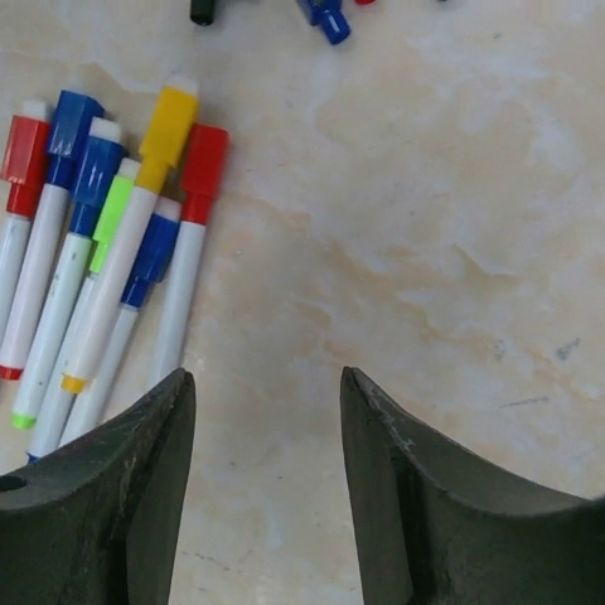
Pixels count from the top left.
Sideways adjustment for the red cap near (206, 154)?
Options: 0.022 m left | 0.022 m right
0.022 m left
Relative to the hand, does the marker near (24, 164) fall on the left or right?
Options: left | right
left
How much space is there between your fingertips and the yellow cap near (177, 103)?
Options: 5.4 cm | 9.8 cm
9.8 cm
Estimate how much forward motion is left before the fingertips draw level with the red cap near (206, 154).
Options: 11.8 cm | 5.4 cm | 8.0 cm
8.0 cm
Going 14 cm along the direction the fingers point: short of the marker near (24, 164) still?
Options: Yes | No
No
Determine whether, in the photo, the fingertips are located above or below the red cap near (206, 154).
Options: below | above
below
